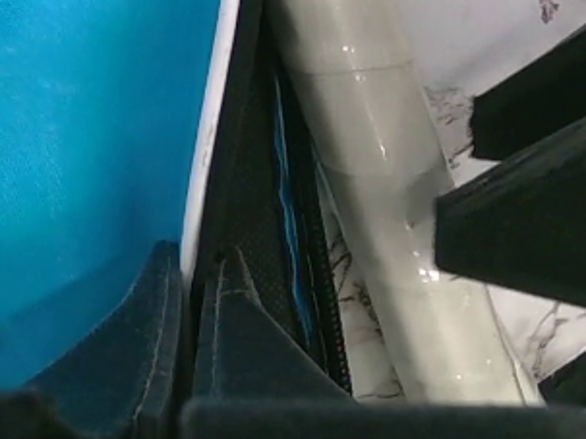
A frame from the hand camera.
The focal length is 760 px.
> Estimate the camera's range to point column 47, row 360.
Point column 47, row 360 sits about 14.3 centimetres away.
> From the camera, how far is point column 198, row 159?
It's 12.6 centimetres away.
> Which is nearer to the camera, would you say: point column 335, row 39 or point column 97, row 354?
Point column 97, row 354 is closer to the camera.
> Point column 149, row 176 — depth?
13.9 centimetres from the camera.
> Distance between point column 97, row 354 and point column 198, row 159 please
I get 4.5 centimetres.
